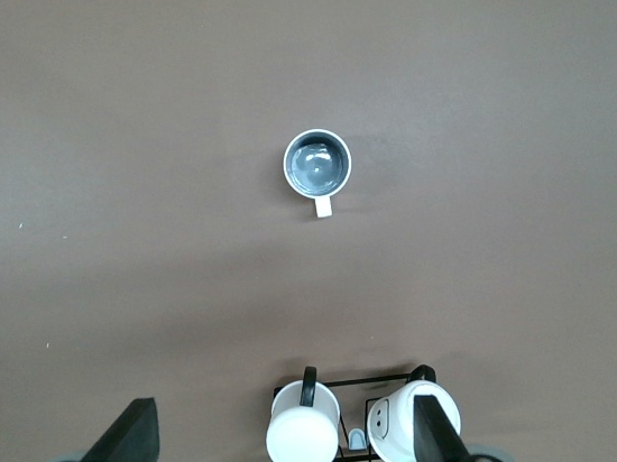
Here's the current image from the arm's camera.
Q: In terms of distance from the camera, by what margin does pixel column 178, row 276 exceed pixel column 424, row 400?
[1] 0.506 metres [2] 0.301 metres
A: 1
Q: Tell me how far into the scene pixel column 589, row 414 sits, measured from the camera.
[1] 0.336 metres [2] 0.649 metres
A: 2
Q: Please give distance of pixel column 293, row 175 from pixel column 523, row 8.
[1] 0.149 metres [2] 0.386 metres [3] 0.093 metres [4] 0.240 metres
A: 2
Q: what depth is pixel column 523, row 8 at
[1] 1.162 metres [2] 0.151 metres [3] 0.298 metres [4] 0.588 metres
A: 4
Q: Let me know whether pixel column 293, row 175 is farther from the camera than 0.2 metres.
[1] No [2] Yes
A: 2
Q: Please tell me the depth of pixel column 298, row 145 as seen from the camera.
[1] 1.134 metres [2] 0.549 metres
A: 2
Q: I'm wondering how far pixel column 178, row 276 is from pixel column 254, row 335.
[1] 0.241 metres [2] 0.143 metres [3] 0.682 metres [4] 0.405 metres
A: 2
